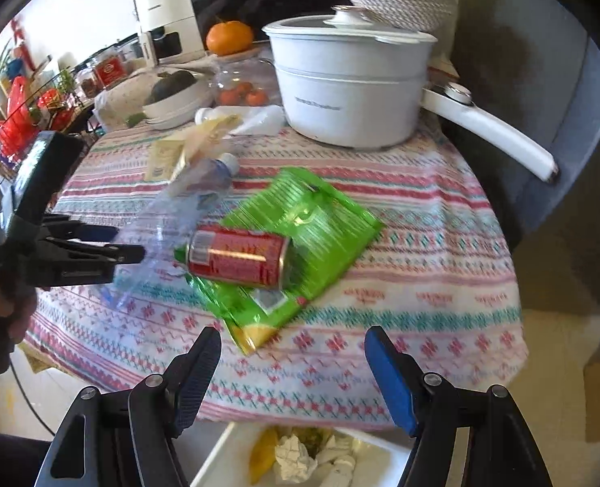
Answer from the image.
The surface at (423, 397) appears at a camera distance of 6.4 cm.
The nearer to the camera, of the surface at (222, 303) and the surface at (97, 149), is the surface at (222, 303).
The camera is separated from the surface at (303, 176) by 27.9 cm.
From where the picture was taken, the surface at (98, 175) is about 39.0 cm away.
